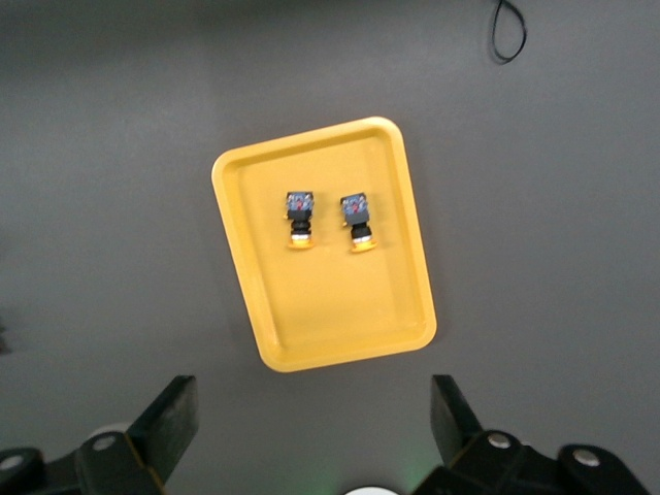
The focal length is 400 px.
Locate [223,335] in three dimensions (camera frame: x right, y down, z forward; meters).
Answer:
(-0.174, 0.138, 0.633)

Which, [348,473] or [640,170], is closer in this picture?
[640,170]

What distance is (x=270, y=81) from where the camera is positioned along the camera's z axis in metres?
0.548

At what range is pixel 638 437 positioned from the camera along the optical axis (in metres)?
0.618

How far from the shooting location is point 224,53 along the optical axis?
1.789 feet

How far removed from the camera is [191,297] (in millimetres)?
623

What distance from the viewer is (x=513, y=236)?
0.568 meters

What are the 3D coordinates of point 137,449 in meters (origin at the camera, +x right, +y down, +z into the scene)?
(-0.054, 0.056, 0.110)

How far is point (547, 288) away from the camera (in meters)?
0.579

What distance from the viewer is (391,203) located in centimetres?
56.8

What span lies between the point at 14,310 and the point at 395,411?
64.4 centimetres

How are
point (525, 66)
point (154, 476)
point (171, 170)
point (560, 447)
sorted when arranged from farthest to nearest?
point (560, 447) > point (171, 170) > point (525, 66) > point (154, 476)

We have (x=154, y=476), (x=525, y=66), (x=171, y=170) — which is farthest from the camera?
(x=171, y=170)

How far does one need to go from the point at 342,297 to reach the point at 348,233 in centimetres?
9.8

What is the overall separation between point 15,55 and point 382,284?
0.620 m

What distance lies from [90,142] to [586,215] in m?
0.722

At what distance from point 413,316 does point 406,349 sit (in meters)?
0.050

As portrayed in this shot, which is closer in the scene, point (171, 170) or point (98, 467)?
point (98, 467)

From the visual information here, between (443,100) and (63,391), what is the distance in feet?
2.521

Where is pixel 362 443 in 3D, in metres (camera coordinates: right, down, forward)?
(0.049, 0.322, 0.655)

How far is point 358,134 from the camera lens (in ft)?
1.768

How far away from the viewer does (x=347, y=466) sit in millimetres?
666

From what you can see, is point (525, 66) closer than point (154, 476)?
No
